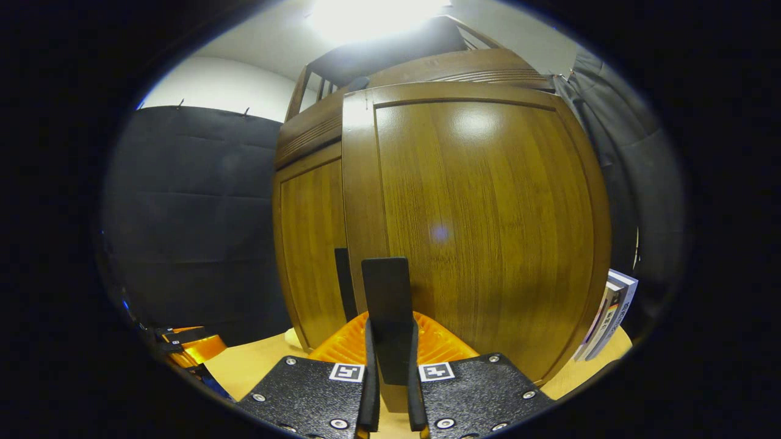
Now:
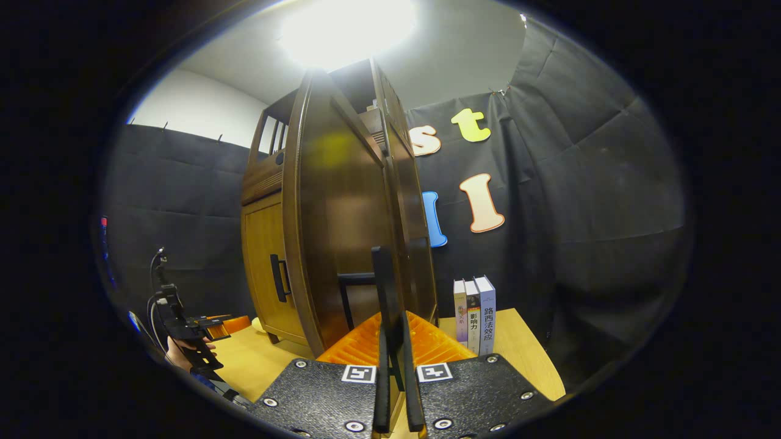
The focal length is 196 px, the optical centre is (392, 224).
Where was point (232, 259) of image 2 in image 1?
[261, 248]
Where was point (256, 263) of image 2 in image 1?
[303, 258]
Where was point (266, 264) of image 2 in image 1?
[325, 261]
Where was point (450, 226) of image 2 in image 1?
hidden
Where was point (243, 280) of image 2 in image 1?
[275, 272]
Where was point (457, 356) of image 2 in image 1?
on the gripper
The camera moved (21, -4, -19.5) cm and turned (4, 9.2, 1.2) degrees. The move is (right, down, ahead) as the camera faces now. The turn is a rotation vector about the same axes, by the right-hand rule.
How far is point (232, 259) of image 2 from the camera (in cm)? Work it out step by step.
Same point in image 1: (261, 248)
Lens distortion: too large to triangulate
Depth by eye ≈ 100.7 cm
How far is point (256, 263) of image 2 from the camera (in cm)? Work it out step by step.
Same point in image 1: (303, 258)
Lens distortion: too large to triangulate
Depth by eye ≈ 50.1 cm
